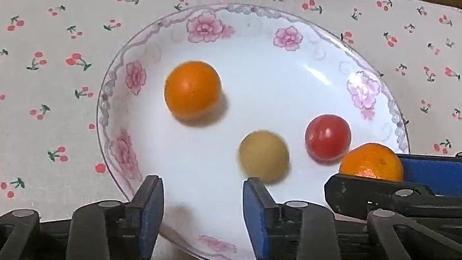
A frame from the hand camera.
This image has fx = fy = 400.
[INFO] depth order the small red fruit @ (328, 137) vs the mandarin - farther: the small red fruit
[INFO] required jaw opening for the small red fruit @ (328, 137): 2.8 cm
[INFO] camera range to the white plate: 28.0 cm
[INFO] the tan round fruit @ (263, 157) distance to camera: 21.6 cm
